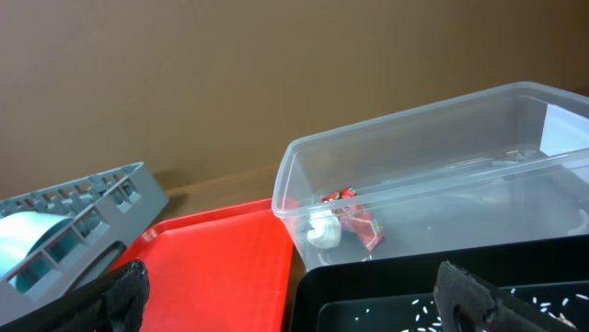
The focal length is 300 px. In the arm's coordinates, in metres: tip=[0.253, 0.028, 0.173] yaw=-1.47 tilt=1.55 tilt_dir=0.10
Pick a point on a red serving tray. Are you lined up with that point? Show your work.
Red serving tray: at (215, 253)
Going straight down, the gripper lands: below the picture
Error right in the picture ≈ -0.175 m
Error up in the picture ≈ 0.262 m
Picture right, in the arm's axes = (cos(yaw), sin(yaw)) = (cos(-1.47), sin(-1.47)) = (0.101, -0.995)
Picture up, in the arm's axes = (-sin(yaw), cos(yaw)) = (0.995, 0.101)
Move = error right × picture right + error up × picture up = -0.175 × (0.101, -0.995) + 0.262 × (0.995, 0.101) = (0.243, 0.201) m
Goal = tip + move = (0.253, 0.028) + (0.243, 0.201) = (0.496, 0.229) m
Distance to move = √(0.243² + 0.201²) = 0.315 m
Lined up (within 0.02 m)? 0.315 ≥ 0.02, so no
